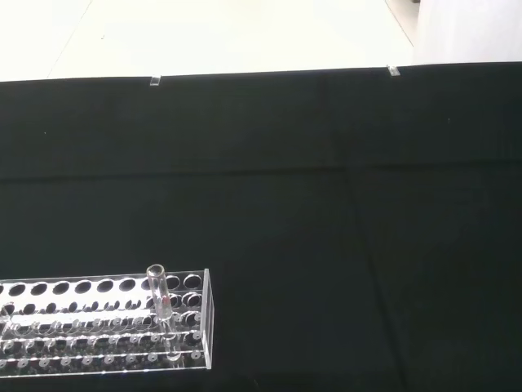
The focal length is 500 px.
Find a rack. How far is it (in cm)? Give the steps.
Pixel: (73, 327)
Endpoints: (104, 276), (108, 373)
Apparent size = sqrt((108 - 104)^2 + (373 - 276)^2) = 97 px
True size ≈ 10.4 cm
Distance from the camera = focal length * true size / apparent size = 500 * 10.4 / 97 = 53.6 cm
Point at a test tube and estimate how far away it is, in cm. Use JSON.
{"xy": [159, 296], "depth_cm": 48.7}
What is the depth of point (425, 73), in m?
1.040
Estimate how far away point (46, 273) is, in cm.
64.8
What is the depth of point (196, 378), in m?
0.536
